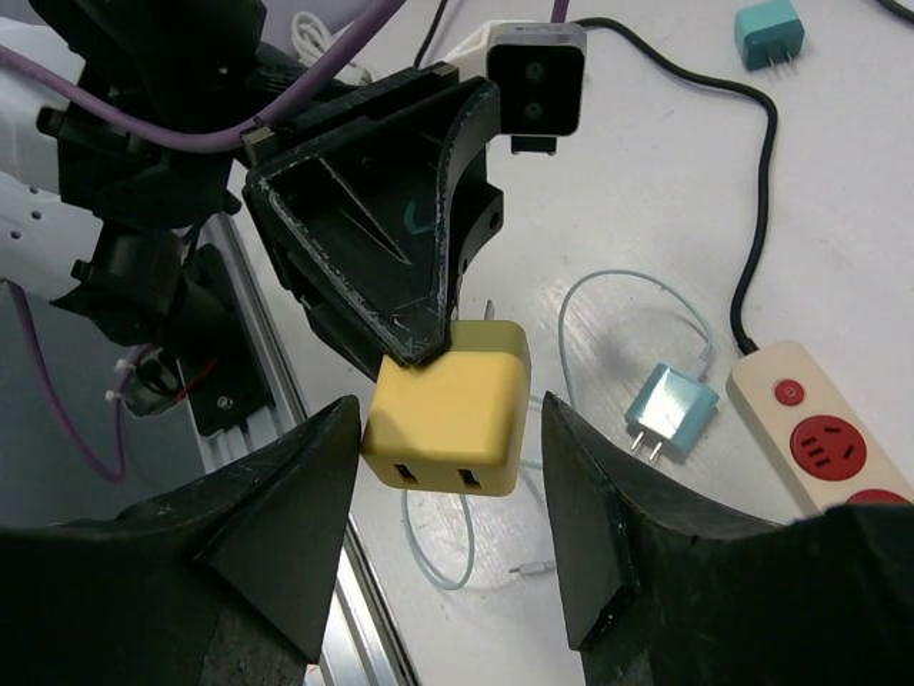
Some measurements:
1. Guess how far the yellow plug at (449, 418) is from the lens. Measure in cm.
14.6 cm
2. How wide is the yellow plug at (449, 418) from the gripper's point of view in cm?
4.2 cm
